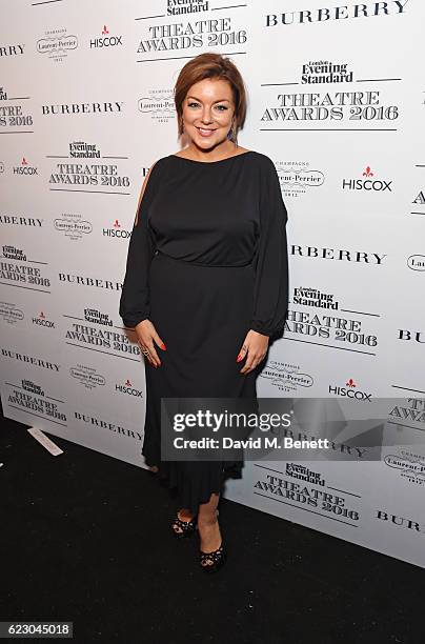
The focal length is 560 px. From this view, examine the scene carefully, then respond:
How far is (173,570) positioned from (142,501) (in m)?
0.42

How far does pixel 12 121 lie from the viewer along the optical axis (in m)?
2.43

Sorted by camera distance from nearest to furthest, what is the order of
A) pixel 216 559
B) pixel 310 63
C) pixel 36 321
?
pixel 310 63 → pixel 216 559 → pixel 36 321

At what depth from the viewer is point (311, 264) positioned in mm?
1895

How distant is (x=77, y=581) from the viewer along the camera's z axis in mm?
1963

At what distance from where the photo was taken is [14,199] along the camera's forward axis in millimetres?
2572

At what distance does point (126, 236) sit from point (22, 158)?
2.11 ft

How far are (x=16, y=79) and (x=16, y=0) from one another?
29cm

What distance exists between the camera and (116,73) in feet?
6.82

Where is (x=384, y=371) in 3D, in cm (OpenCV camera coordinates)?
(57, 17, 188)

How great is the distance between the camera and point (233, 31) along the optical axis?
1.79 meters

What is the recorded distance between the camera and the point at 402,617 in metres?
1.83

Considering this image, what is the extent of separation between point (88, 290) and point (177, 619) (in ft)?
4.43

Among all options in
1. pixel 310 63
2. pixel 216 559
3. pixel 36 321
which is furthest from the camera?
pixel 36 321

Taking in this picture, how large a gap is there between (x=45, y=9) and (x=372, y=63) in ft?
4.35

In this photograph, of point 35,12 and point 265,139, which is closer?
point 265,139

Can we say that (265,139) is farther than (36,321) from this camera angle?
No

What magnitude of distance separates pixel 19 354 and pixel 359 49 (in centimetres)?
212

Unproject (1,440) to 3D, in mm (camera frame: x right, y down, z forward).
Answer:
(-1059, 594, 2836)

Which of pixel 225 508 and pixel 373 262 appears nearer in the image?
pixel 373 262

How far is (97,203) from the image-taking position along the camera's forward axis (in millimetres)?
2303

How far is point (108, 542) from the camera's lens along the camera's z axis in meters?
2.15

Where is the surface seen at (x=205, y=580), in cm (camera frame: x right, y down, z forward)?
(-2, 90, 197)
